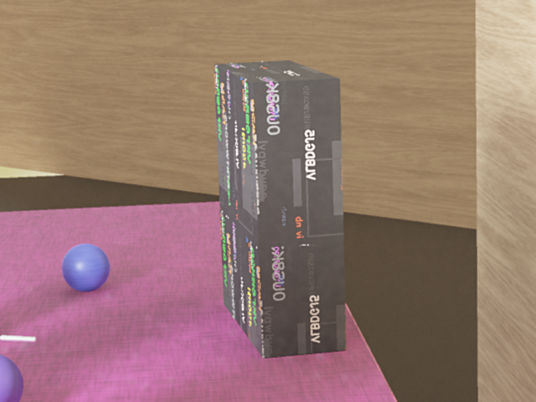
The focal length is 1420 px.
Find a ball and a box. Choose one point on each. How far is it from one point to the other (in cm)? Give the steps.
Ball: at (85, 267), depth: about 115.5 cm
Box: at (281, 205), depth: about 95.9 cm
Offset in the image plane: about 16.6 cm
Depth offset = 115.5 - 95.9 = 19.6 cm
Distance = sqrt(offset in the image plane^2 + depth offset^2) = sqrt(16.6^2 + 19.6^2) = 25.7 cm
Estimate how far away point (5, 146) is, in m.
5.664
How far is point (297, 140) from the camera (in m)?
0.953
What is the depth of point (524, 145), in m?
1.365
